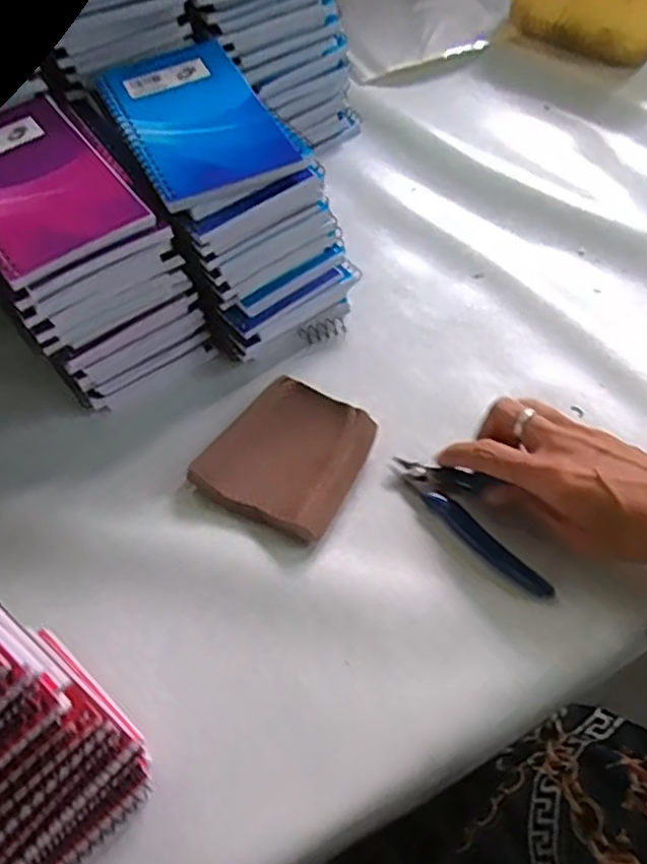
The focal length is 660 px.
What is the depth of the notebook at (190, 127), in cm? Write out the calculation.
Edge pixels: (159, 55), (245, 195)
Real size ≈ 9.6 cm
Size in pixels = √((245 - 159)² + (195 - 55)²) = 164 px
Distance from the camera = focal length · real size / size in pixels = 660 · 9.6 / 164 = 38.6 cm
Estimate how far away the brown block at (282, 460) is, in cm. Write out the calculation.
Edge pixels: (207, 445), (340, 510)
Real size ≈ 8.9 cm
Size in pixels = √((340 - 207)² + (510 - 445)²) = 148 px
Distance from the camera = focal length · real size / size in pixels = 660 · 8.9 / 148 = 39.7 cm
